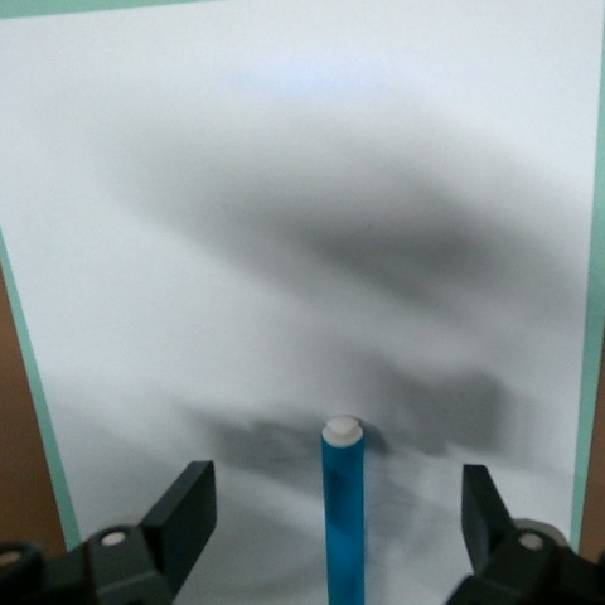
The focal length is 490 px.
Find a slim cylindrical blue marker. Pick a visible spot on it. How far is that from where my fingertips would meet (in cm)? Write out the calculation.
Where the fingertips would meet: at (342, 482), depth ≈ 16.4 cm
Slim cylindrical blue marker: at (342, 504), depth ≈ 18.4 cm
Forward = object depth − fingertip depth = 18.4 − 16.4 = 2.0 cm
Right of the fingertips ≈ -0.2 cm
Down from the fingertips ≈ 1.6 cm
Total distance = √(forward² + right² + down²) = √(2.0² + (-0.2)² + 1.6²) = 2.6 cm
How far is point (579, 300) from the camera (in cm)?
17.0
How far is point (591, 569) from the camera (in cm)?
10.6
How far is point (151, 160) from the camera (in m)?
0.168
